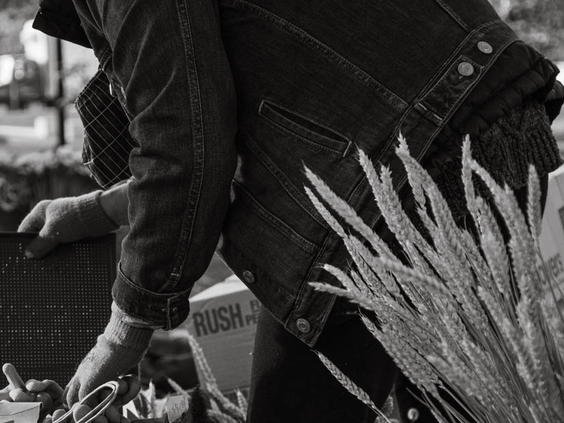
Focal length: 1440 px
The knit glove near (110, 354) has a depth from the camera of 2.28 metres.
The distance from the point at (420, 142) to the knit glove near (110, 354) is 0.58 metres.
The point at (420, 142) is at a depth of 2.19 metres.
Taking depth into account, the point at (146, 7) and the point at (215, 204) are 0.32 metres apart.
